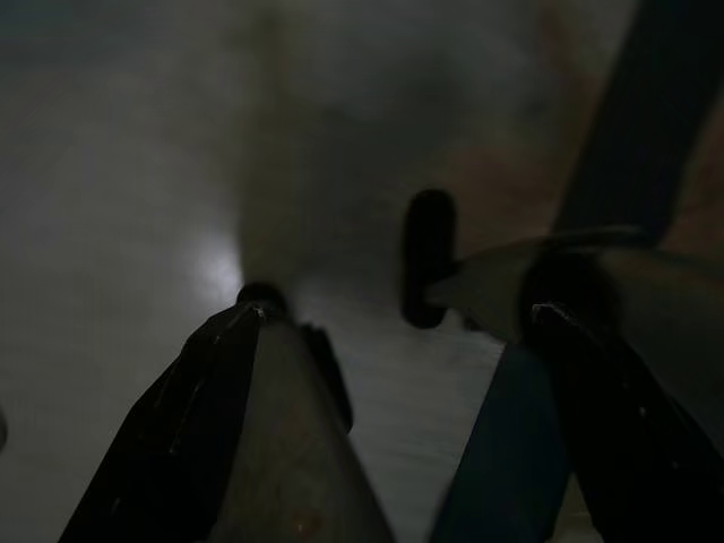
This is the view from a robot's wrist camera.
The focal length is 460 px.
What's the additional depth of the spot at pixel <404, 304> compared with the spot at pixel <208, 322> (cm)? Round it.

Approx. 55 centimetres

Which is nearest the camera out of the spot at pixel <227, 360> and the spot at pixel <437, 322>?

The spot at pixel <227, 360>

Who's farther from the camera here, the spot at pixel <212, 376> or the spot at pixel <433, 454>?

The spot at pixel <433, 454>

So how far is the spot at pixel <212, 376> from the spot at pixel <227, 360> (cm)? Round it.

Approx. 1 centimetre

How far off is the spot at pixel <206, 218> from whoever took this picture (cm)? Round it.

Approx. 59 centimetres

